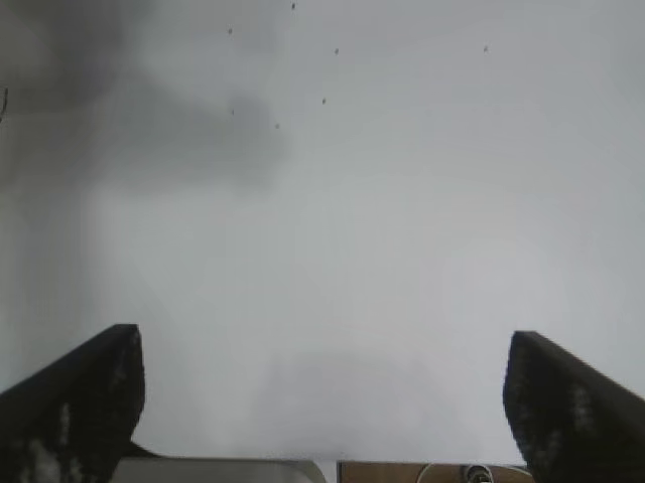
> What's the distance to the surface at (622, 216) from the camera position?
Roughly 35 centimeters.
> What's the distance to the surface at (468, 324) from the camera position?
Roughly 36 centimeters.
> What's the distance to the surface at (87, 385) from the camera position?
Roughly 9 centimeters.
> What's the distance to the surface at (207, 375) from the camera position?
Roughly 37 centimeters.
